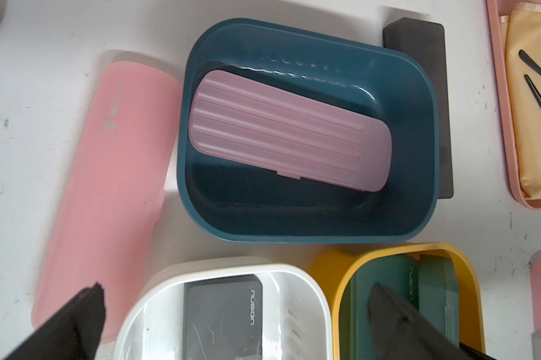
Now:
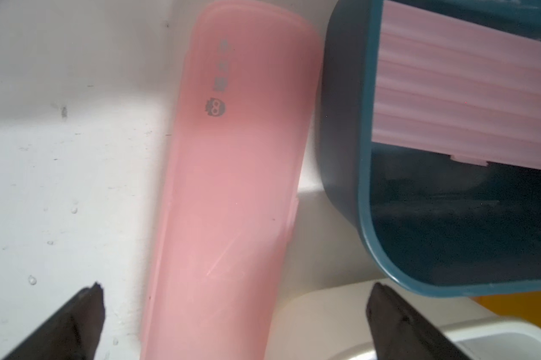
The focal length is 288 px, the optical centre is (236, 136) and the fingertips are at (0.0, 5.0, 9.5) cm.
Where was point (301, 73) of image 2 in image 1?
[168, 109]
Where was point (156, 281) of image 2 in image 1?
[54, 244]
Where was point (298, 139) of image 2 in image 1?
[165, 151]
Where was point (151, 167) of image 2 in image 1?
[63, 165]
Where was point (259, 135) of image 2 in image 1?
[138, 145]
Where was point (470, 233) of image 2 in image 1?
[285, 222]
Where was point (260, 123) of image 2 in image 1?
[140, 138]
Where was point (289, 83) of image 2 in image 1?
[160, 114]
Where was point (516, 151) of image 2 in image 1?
[313, 169]
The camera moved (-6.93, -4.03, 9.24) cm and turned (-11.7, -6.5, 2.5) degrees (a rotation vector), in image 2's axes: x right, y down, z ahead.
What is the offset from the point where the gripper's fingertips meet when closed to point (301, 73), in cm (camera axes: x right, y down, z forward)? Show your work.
Match in image 1: (168, 109)
Lens distortion: small
Corrected for the turn = (168, 109) rotated by (11.7, 6.5, -2.5) degrees = (197, 51)
Shift in x = 197 - 301 = -104 px
Pixels from centre = 197 - 236 = -39 px
Depth = (focal length · move right - pixels from centre · move ahead) / shift = (288 · (-6.93) - (-39) · 9.24) / (-104) = (-1995.84 - (-360.36)) / (-104) = -1635.48 / (-104) = 15.7 cm
Right of the camera ≈ 3.5 cm
Down from the camera ≈ -3.3 cm
Offset = (right, down, depth) - fingertips = (3.5, -3.3, 15.7) - (0.0, 5.0, 9.5) = (3.5, -8.3, 6.2) cm
Is that point where the fingertips would close? no
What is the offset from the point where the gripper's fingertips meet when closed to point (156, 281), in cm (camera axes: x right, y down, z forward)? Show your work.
Match in image 1: (54, 244)
Lens distortion: small
Corrected for the turn = (54, 244) rotated by (11.7, 6.5, -2.5) degrees = (108, 183)
Shift in y = 183 - 281 = -98 px
Pixels from centre = 183 - 136 = 47 px
Depth = (focal length · move down - pixels from centre · move ahead) / shift = (288 · (-4.03) - 47 · 9.24) / (-98) = (-1160.64 - 434.28) / (-98) = -1594.92 / (-98) = 16.3 cm
Right of the camera ≈ -4.5 cm
Down from the camera ≈ 7.7 cm
Offset = (right, down, depth) - fingertips = (-4.5, 7.7, 16.3) - (0.0, 5.0, 9.5) = (-4.5, 2.7, 6.8) cm
Is that point where the fingertips would close? no
